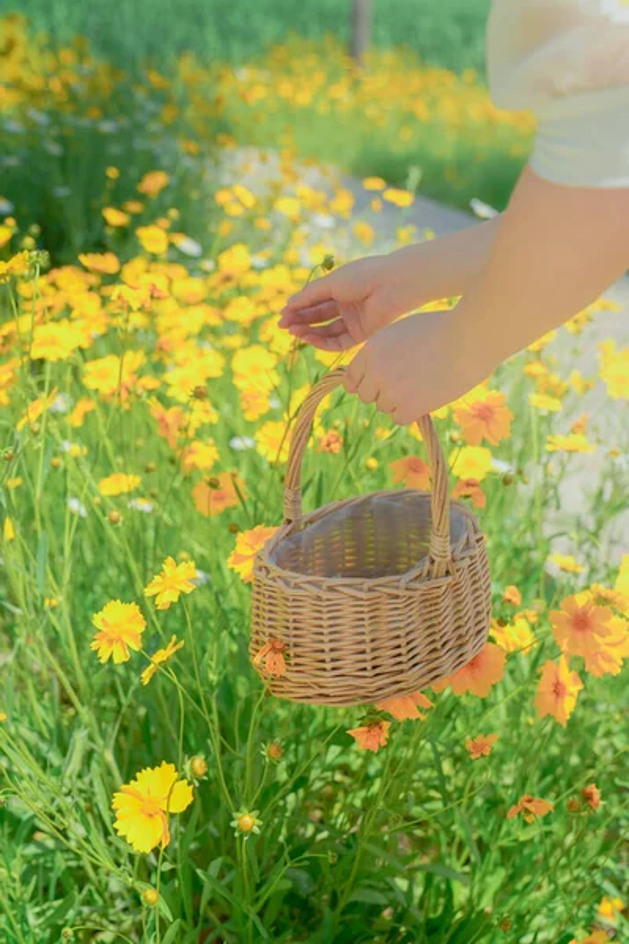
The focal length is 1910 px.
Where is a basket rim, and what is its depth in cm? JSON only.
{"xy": [360, 581], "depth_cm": 132.4}
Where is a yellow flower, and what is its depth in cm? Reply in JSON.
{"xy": [150, 806], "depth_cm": 129.8}
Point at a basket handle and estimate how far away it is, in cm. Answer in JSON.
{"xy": [433, 458], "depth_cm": 132.6}
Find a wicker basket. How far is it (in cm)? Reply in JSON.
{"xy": [370, 586], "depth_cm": 132.1}
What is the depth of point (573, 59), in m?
1.09
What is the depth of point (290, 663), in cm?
134.0
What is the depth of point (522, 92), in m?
1.11
